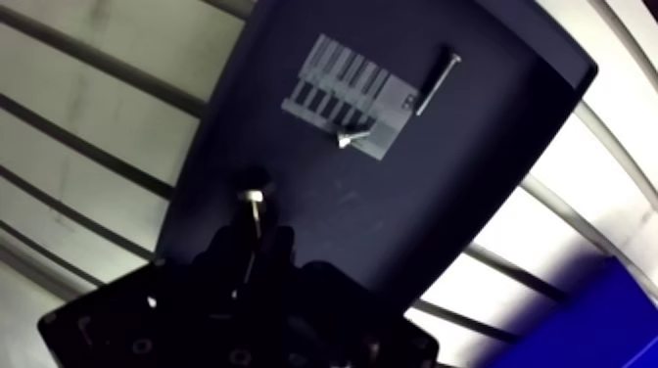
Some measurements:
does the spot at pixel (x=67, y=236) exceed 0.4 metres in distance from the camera Nope
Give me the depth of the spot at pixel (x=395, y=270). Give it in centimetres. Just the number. 19.8
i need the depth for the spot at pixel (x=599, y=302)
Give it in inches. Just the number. 7.8
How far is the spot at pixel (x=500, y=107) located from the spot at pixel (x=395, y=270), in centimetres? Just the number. 10.1
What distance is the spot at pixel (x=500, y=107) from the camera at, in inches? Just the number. 6.0
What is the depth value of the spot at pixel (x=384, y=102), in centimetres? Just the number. 15.3
